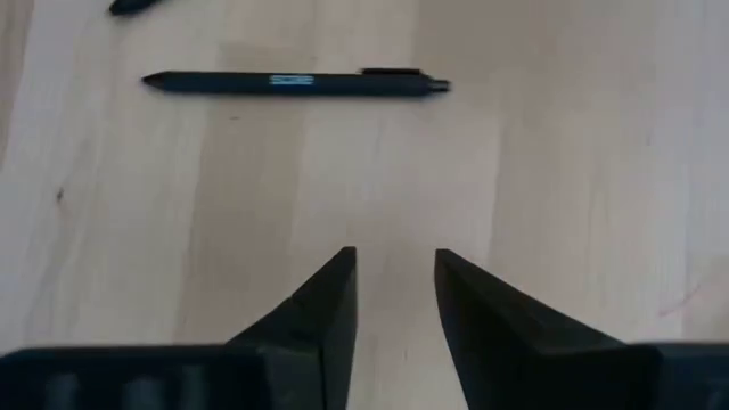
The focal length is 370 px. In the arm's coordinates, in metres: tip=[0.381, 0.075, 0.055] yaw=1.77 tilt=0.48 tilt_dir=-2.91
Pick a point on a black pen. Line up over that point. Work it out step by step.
Black pen: pixel (294, 81)
Where the gripper would land: (388, 261)
Offset right in the image ≈ -0.044 m
Offset up in the image ≈ 0.083 m
Image right, in the arm's axes = (cos(yaw), sin(yaw)) = (cos(1.77), sin(1.77)) = (-0.198, 0.980)
Image up, in the arm's axes = (-sin(yaw), cos(yaw)) = (-0.980, -0.198)
Move = offset right × image right + offset up × image up = -0.044 × (-0.198, 0.980) + 0.083 × (-0.980, -0.198) = (-0.073, -0.060) m
New position = tip + move = (0.381, 0.075) + (-0.073, -0.060) = (0.308, 0.015) m
Length of the move = √((-0.073)² + (-0.060)²) = 0.094 m
Lined up already (within 0.02 m)? 0.094 ≥ 0.02, so no
